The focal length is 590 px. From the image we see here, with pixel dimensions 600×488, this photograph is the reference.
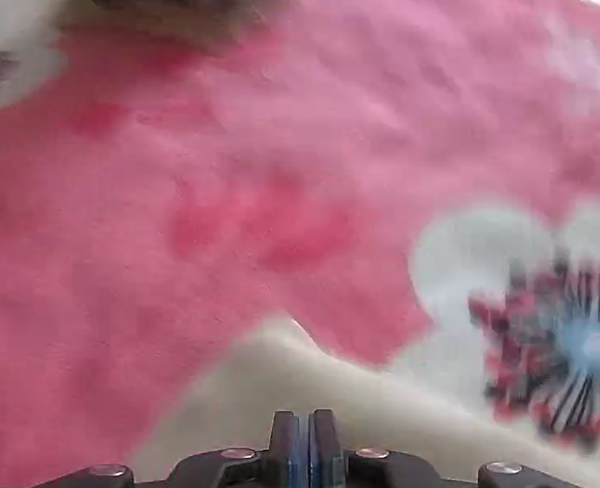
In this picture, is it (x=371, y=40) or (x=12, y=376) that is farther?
(x=371, y=40)

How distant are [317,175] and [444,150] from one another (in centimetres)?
9.8

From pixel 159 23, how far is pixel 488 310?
15.36 inches

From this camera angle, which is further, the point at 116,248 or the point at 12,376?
the point at 116,248

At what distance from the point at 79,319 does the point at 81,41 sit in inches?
14.31

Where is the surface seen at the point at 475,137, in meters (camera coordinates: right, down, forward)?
(0.133, -0.082, 0.434)

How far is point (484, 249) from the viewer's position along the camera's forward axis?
35.6 cm

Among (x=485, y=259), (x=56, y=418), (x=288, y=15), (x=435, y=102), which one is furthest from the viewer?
(x=288, y=15)

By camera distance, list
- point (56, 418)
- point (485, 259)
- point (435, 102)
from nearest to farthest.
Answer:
point (56, 418) < point (485, 259) < point (435, 102)

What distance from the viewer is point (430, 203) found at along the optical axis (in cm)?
38.5

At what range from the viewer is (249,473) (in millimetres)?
92

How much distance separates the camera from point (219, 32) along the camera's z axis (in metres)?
0.512

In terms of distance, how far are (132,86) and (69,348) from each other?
272 millimetres

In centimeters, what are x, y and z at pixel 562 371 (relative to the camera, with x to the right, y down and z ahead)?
(14.1, 6.7, 29.2)

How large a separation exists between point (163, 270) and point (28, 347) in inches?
3.63

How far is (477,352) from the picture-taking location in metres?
0.303

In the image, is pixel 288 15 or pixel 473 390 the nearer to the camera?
pixel 473 390

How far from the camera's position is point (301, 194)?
0.393m

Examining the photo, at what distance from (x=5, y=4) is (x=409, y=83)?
1087mm

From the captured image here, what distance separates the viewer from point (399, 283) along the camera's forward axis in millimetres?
337

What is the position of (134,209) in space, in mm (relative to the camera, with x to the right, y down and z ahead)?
(-110, -24, 386)

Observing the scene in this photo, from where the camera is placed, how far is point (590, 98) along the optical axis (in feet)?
1.548

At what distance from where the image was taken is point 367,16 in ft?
1.880
